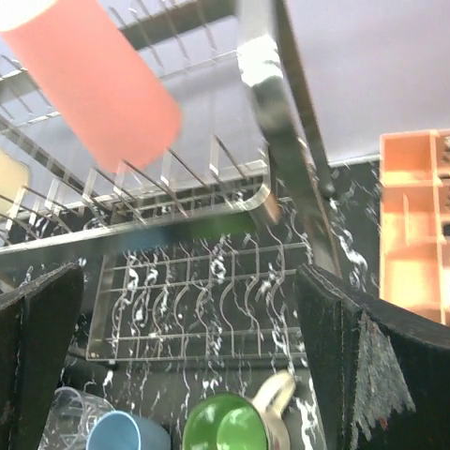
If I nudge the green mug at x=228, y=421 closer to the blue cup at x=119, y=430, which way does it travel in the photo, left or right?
left
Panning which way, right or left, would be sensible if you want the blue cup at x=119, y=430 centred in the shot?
left
